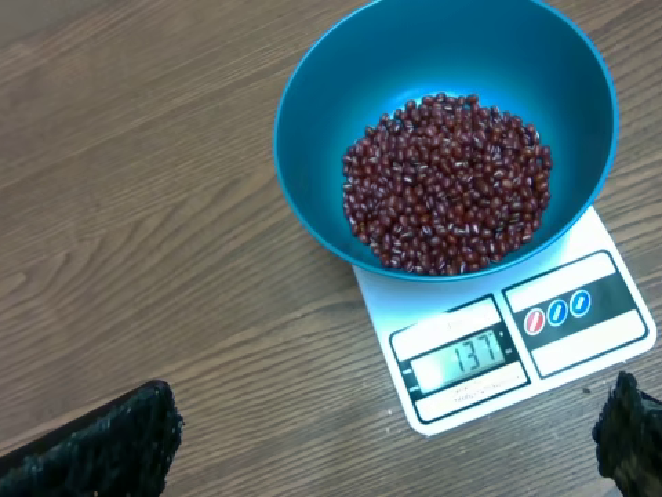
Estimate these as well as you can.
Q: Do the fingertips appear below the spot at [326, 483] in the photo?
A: no
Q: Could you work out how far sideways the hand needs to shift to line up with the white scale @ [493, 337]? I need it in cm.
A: right: 5.7cm
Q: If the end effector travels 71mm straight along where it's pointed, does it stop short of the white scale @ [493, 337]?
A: yes
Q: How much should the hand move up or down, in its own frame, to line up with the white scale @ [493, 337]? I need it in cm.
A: down: 9.0cm
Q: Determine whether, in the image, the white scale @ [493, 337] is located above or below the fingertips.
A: above
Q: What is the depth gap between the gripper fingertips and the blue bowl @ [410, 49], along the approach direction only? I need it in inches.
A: approx. 9.1in
